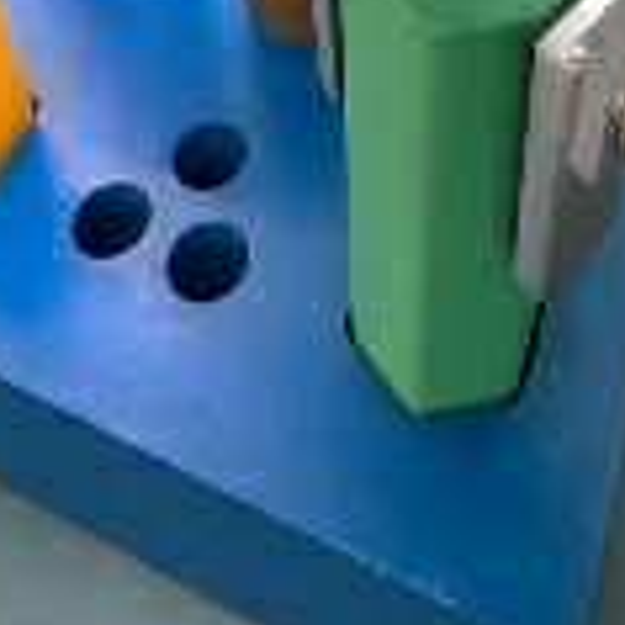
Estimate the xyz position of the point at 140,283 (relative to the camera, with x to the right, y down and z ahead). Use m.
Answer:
(-0.038, -0.005, 0.193)

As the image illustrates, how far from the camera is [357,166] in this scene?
0.487ft

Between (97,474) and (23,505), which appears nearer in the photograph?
(97,474)

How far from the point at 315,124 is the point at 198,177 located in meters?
0.033

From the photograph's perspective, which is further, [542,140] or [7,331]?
[7,331]

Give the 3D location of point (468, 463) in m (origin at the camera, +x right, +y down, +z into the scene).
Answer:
(0.031, 0.023, 0.162)

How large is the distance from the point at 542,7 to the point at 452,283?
0.144ft

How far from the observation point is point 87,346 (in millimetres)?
186

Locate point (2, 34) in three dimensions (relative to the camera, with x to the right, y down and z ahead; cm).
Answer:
(-7.3, -5.0, 20.8)

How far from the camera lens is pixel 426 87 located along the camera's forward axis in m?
0.120

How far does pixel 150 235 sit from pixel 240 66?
4.9 centimetres

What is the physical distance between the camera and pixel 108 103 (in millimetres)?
224

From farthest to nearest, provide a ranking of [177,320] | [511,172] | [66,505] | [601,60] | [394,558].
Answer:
[66,505]
[177,320]
[394,558]
[511,172]
[601,60]

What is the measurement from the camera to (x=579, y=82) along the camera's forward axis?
4.34 inches

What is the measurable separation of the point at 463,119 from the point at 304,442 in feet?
0.217

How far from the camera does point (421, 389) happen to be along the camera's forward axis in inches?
6.41

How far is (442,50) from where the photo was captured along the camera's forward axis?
11.5 centimetres

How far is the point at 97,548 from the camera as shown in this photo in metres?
0.219

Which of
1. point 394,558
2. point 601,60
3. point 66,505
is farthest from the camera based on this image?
point 66,505

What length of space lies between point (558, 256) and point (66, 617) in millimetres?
142

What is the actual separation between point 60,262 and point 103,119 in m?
0.037

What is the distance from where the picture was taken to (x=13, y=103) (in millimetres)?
216

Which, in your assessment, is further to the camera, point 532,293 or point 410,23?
point 532,293
